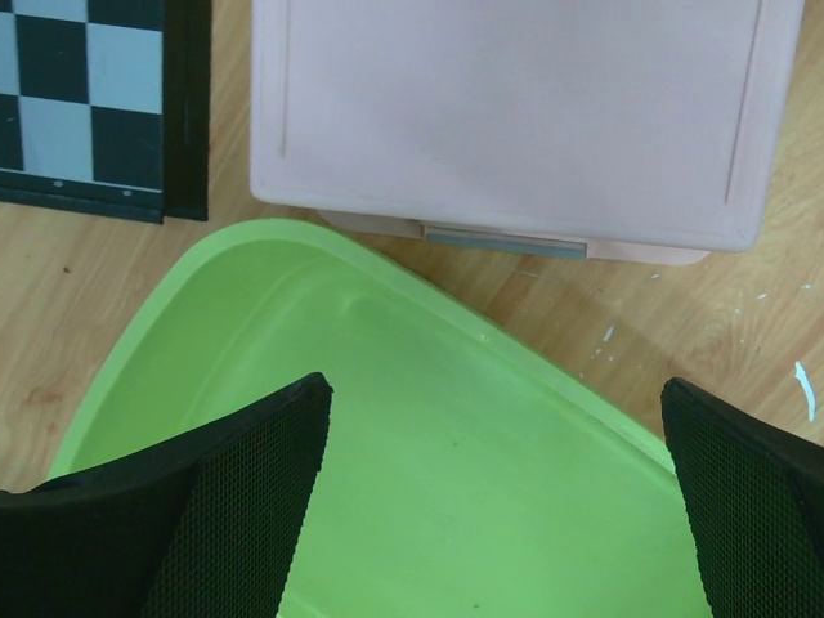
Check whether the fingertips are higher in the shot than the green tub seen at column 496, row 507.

Yes

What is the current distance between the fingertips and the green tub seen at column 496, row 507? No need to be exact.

Around 19 cm

